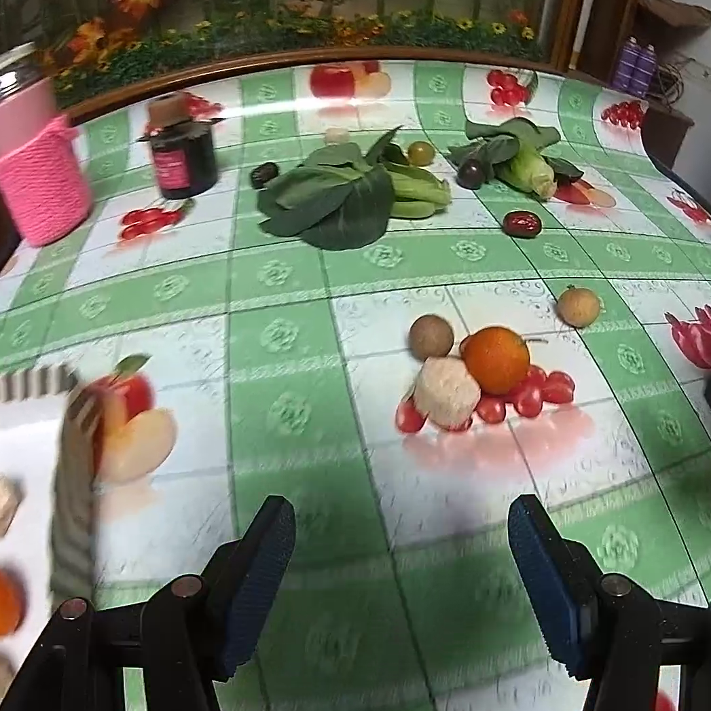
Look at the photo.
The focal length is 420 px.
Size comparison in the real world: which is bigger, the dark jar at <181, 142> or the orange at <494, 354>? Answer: The dark jar
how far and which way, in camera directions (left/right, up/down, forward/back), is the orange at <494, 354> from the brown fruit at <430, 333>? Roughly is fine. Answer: Right 27 millimetres, down 11 millimetres, back 15 millimetres
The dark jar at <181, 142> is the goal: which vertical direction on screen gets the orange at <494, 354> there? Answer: Up
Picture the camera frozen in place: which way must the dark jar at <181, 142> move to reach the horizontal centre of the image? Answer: Right
